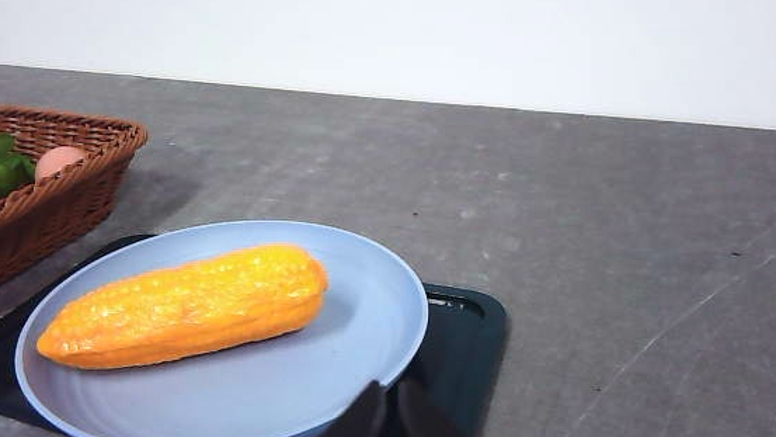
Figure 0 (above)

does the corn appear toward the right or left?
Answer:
Left
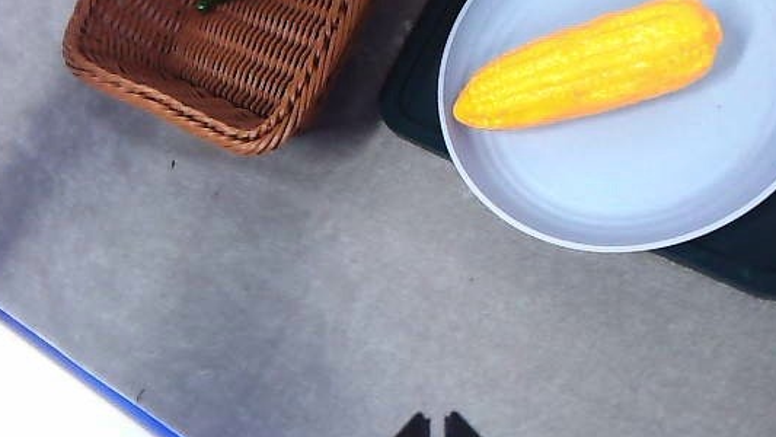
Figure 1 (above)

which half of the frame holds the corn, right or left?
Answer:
Right
